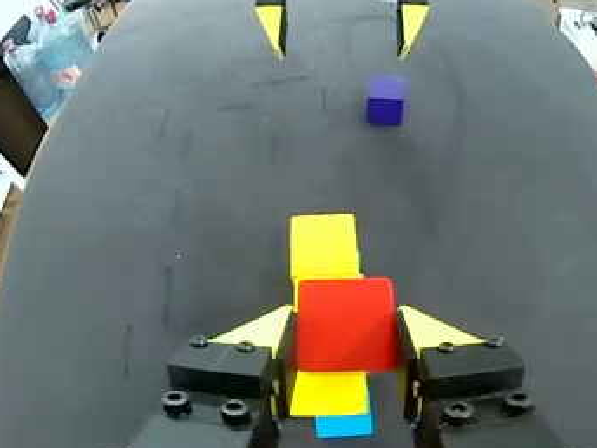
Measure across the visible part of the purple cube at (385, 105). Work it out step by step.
Real size ≈ 4.1 cm
Edges: (384, 124), (387, 78)
Size in the image = √((387 - 384)² + (124 - 78)²) = 46 px
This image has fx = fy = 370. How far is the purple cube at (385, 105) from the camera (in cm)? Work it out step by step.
Depth = focal length · real size / size in the image = 370 · 4.1 / 46 = 33.0 cm
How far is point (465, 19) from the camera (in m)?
0.432
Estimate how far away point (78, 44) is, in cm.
144.5
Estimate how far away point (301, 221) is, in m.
0.170
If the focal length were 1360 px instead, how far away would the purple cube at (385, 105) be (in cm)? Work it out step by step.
Depth = focal length · real size / size in the image = 1360 · 4.1 / 46 = 121.2 cm
